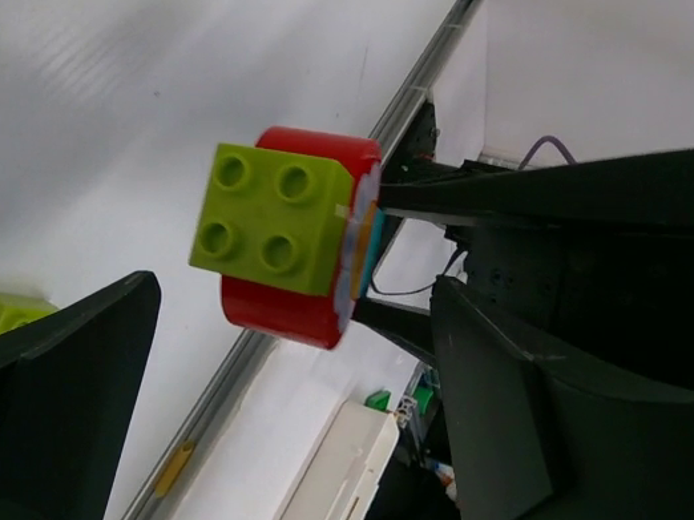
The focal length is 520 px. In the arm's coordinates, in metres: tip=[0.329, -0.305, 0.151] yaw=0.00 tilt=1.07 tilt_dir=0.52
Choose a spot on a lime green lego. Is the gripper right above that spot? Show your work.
Lime green lego: pixel (275, 206)
Going straight down, the gripper lands at: (285, 286)
Offset right in the picture ≈ -0.013 m
Offset up in the picture ≈ 0.031 m
Picture right, in the arm's axes = (cos(yaw), sin(yaw)) = (cos(0.00), sin(0.00)) = (1.000, 0.000)
Picture up, in the arm's axes = (-sin(yaw), cos(yaw)) = (0.000, 1.000)
Move = offset right * picture right + offset up * picture up = -0.013 * (1.000, 0.000) + 0.031 * (0.000, 1.000) = (-0.013, 0.031) m
Target = tip + move = (0.329, -0.305) + (-0.013, 0.031) = (0.316, -0.274) m
Length of the move = sqrt((-0.013)^2 + 0.031^2) = 0.034 m
Lined up (within 0.02 m)? 0.034 >= 0.02, so no
